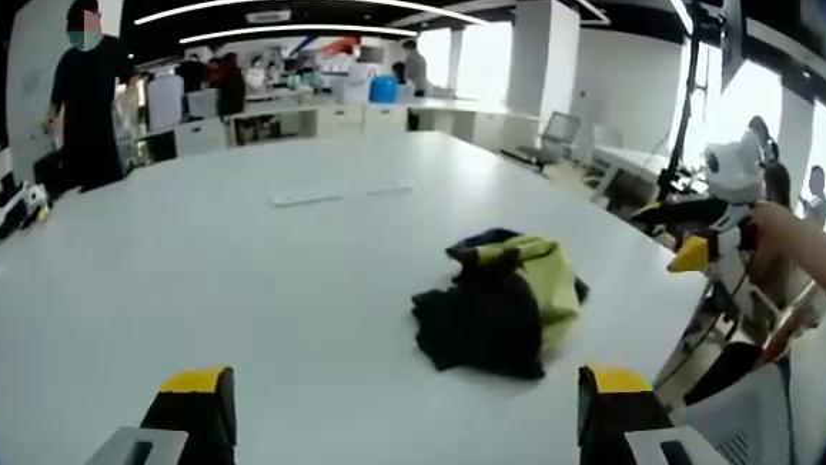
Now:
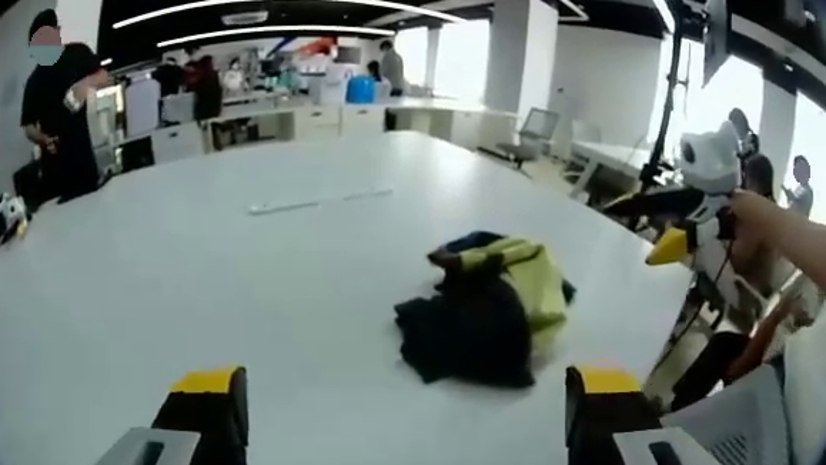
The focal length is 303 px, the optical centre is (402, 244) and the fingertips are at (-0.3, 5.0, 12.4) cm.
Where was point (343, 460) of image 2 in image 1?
[352, 444]
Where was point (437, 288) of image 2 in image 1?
[454, 281]
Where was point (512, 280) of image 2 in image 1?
[526, 274]
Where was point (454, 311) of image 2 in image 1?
[471, 303]
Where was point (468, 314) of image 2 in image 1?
[483, 306]
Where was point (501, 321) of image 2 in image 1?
[515, 315]
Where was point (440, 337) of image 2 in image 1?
[454, 327]
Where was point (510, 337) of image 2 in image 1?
[522, 331]
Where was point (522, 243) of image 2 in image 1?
[537, 240]
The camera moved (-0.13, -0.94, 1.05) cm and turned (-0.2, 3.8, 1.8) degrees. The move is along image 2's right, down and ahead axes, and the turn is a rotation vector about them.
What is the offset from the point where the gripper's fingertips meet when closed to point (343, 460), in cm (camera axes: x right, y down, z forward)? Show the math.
In image 1: (352, 444)
Lens distortion: too large to triangulate
Depth ≈ 18.5 cm
Right of the camera ≈ -4.5 cm
Down from the camera ≈ 16.4 cm
From the fingertips = (right, down, depth) - fingertips = (-4.5, 16.4, 18.5) - (-0.3, 5.0, 12.4) = (-4.2, 11.4, 6.1) cm
Between the fingers? no
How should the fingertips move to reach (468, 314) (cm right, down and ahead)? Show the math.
In image 1: (483, 306)
Lens distortion: small
With the camera's turn undone = (483, 306) rotated by (0.2, -3.8, -1.8) degrees = (464, 302)
Shift in y = 302 - 314 = -12 px
Pixels from centre = 302 - 244 = 58 px
Depth = (focal length * move down - pixels from centre * move ahead) / shift = (303 * (-0.94) - 58 * 1.05) / (-12) = (-284.82 - 60.9) / (-12) = -345.72 / (-12) = 28.8 cm
Right of the camera ≈ 6.5 cm
Down from the camera ≈ 6.9 cm
From the fingertips = (right, down, depth) - fingertips = (6.5, 6.9, 28.8) - (-0.3, 5.0, 12.4) = (6.8, 1.9, 16.4) cm
Between the fingers? no
